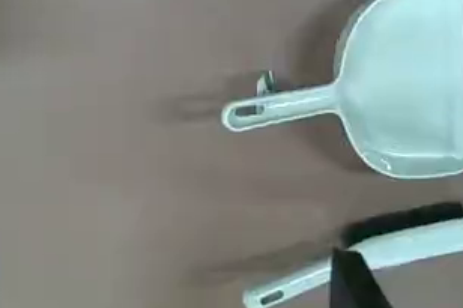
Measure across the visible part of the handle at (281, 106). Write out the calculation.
Actual size ≈ 12.6 cm
Endpoints: (221, 119), (335, 96)
Size in the image = sqrt((335 - 221)^2 + (119 - 96)^2) = 116 px
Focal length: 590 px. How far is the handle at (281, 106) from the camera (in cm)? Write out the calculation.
Depth = focal length * actual size / size in the image = 590 * 12.6 / 116 = 64.1 cm
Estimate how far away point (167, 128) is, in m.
0.670
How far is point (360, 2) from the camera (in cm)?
65.0
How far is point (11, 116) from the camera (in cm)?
66.2
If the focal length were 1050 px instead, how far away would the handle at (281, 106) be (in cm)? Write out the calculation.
Depth = focal length * actual size / size in the image = 1050 * 12.6 / 116 = 114.1 cm
